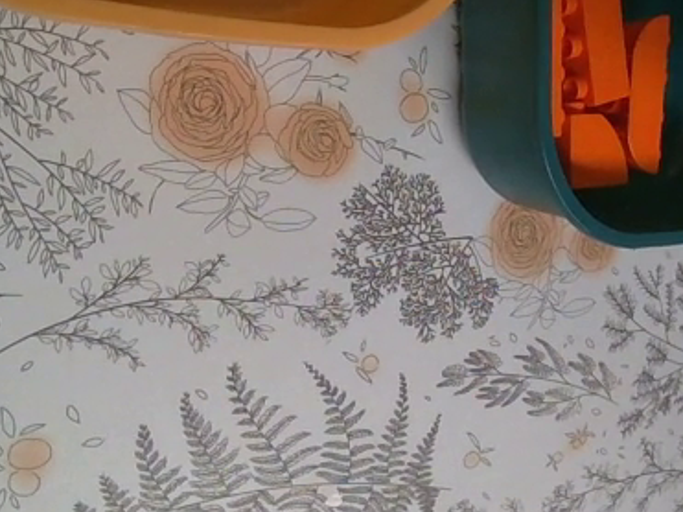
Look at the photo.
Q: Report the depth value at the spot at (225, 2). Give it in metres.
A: Depth: 0.241 metres.
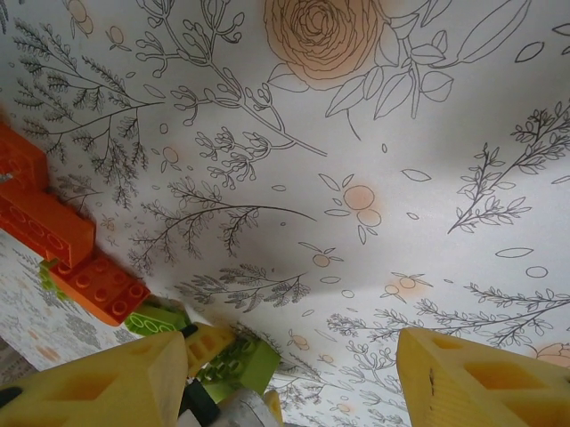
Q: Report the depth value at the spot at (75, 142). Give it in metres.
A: Depth: 0.197 metres.
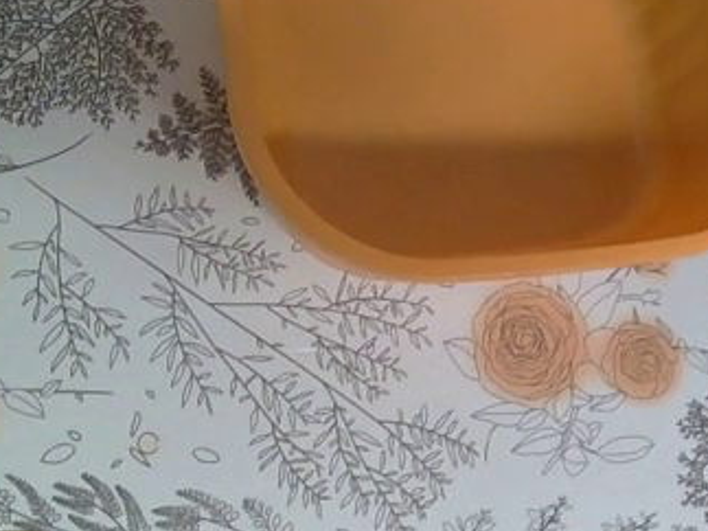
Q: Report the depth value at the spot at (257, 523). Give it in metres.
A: Depth: 0.256 metres.
